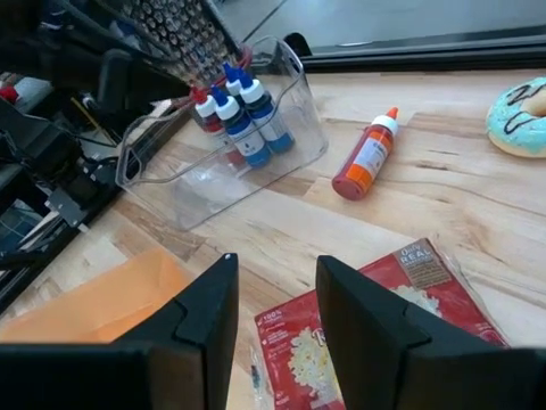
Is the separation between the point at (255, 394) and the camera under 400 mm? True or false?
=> True.
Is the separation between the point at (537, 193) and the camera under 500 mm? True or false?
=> True.
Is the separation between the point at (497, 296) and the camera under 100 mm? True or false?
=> False.
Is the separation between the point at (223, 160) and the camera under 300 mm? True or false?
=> False.
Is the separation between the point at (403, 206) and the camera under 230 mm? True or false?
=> False.
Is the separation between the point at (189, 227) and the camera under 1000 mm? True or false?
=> True.
